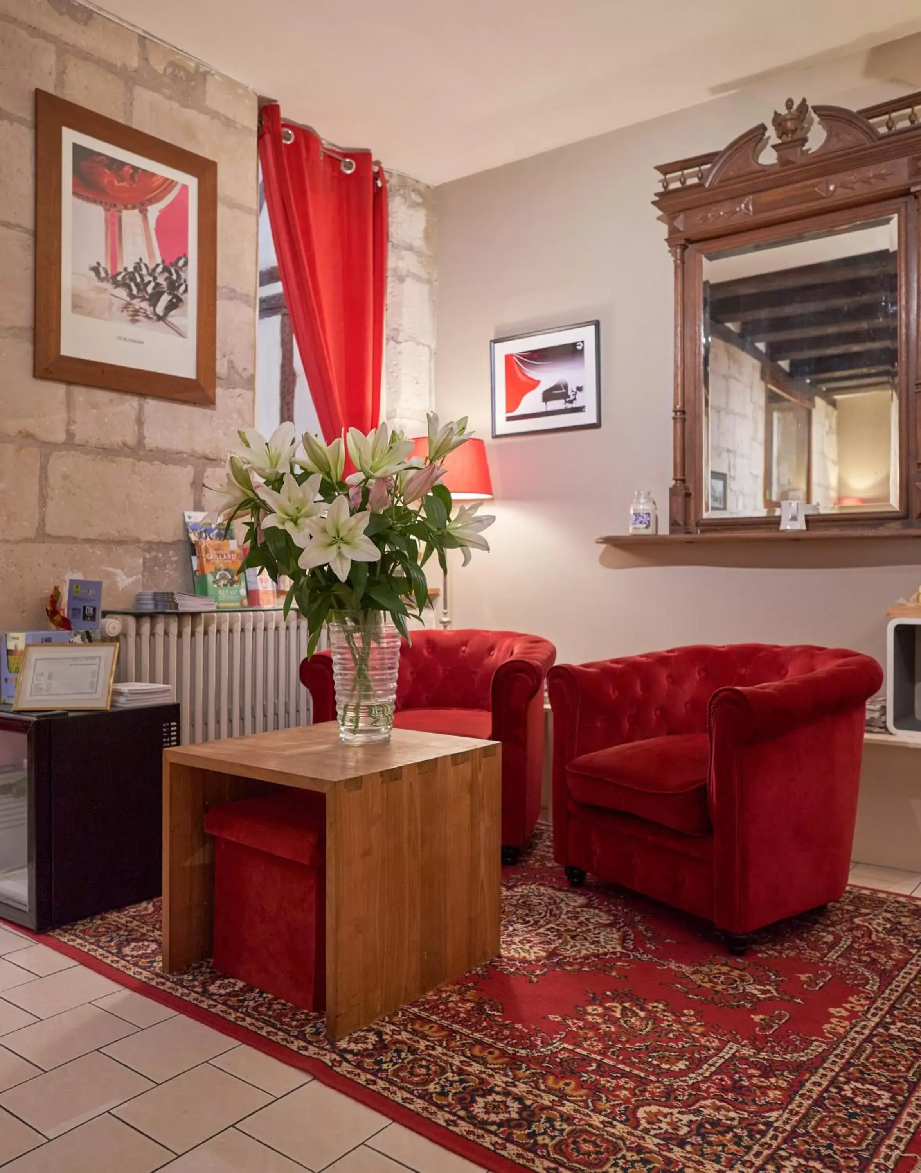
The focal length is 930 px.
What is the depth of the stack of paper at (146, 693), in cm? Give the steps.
Edge pixels: (111, 695), (174, 695)
Actual size ≈ 21.3 cm
Size in the image = 174 - 111 = 63 px
Depth = focal length · actual size / size in the image = 930 · 21.3 / 63 = 314.4 cm
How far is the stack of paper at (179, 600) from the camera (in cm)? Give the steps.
Edge pixels: (134, 602), (216, 604)
Actual size ≈ 31.3 cm
Size in the image = √((216 - 134)² + (604 - 602)²) = 82 px
Depth = focal length · actual size / size in the image = 930 · 31.3 / 82 = 355.0 cm
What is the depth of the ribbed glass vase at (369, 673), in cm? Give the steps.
Edge pixels: (371, 615), (382, 741)
Actual size ≈ 33.2 cm
Size in the image = √((382 - 371)² + (741 - 615)²) = 126 px
Depth = focal length · actual size / size in the image = 930 · 33.2 / 126 = 245.0 cm
